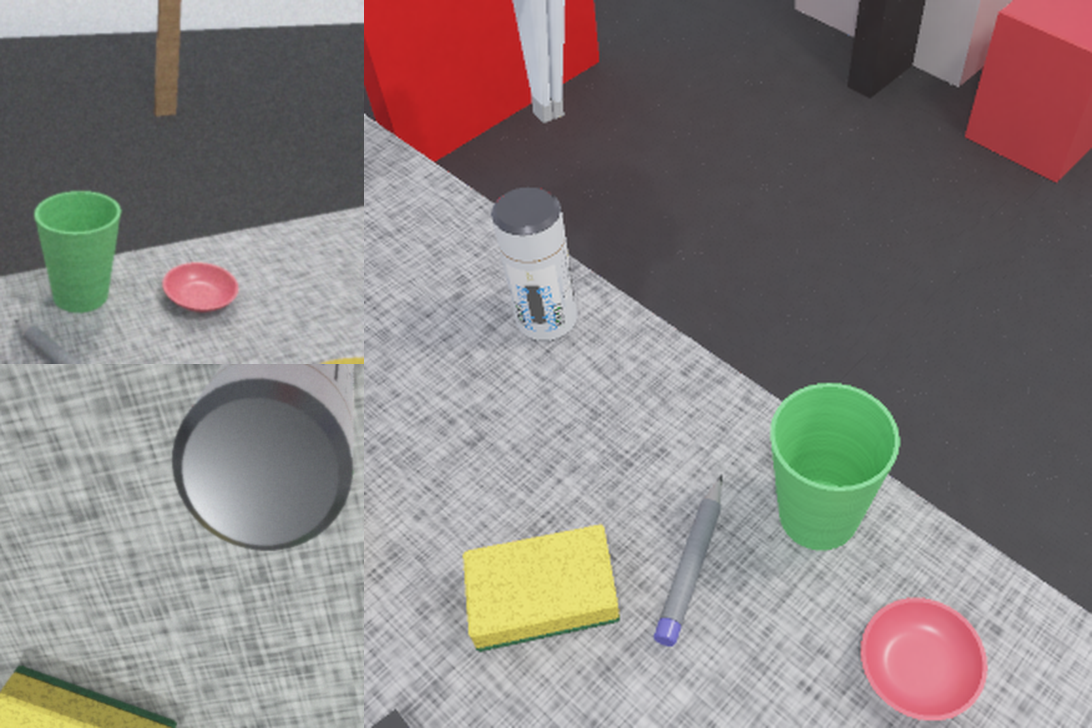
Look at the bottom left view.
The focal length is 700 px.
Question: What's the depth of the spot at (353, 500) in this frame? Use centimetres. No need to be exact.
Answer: 34 centimetres

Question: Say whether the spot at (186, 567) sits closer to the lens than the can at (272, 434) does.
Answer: no

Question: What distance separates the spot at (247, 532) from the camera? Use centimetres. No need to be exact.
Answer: 21 centimetres

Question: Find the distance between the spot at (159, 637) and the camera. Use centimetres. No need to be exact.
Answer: 40 centimetres

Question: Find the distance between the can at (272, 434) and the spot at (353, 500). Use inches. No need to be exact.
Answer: 6 inches

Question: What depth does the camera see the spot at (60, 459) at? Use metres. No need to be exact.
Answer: 0.36 metres

